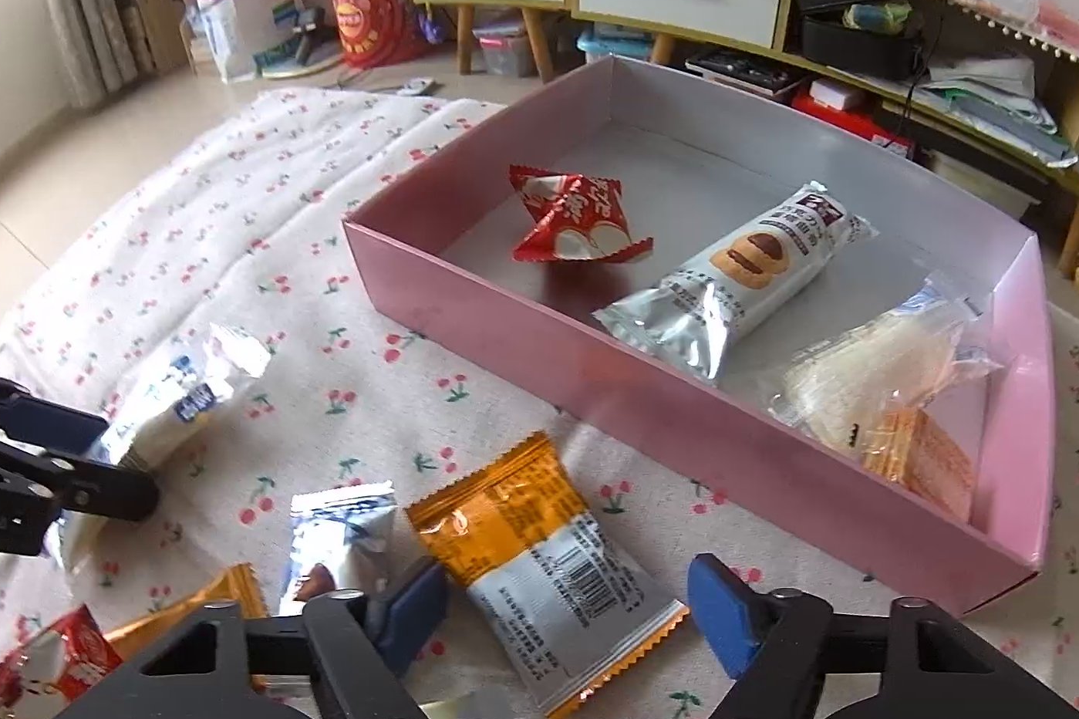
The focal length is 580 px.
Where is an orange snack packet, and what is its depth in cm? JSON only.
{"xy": [570, 608], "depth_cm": 15.0}
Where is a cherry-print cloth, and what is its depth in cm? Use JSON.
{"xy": [231, 235], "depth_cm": 26.0}
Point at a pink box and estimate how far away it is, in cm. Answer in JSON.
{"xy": [699, 155], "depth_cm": 28.5}
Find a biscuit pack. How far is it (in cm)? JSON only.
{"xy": [686, 322], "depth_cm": 19.0}
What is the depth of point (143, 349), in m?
0.217
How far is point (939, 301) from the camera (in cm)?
19.3
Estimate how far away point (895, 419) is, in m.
0.163
